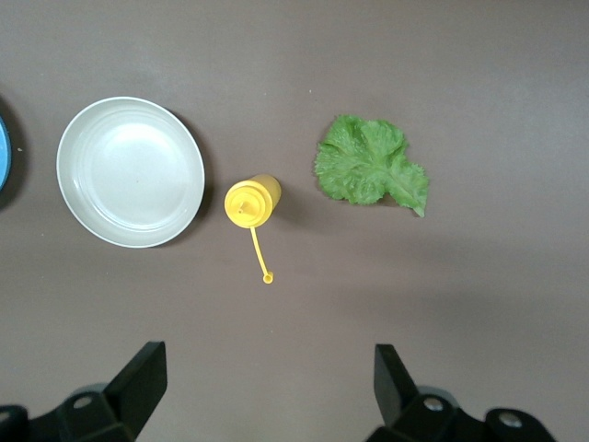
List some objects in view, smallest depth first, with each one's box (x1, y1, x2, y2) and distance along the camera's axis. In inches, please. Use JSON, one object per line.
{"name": "yellow squeeze bottle", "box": [225, 174, 282, 284], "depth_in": 13.4}
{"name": "green lettuce leaf", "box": [315, 115, 429, 216], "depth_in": 18.3}
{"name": "blue plate", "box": [0, 118, 11, 190], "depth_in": 18.4}
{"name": "white plate", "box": [56, 97, 204, 248], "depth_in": 19.2}

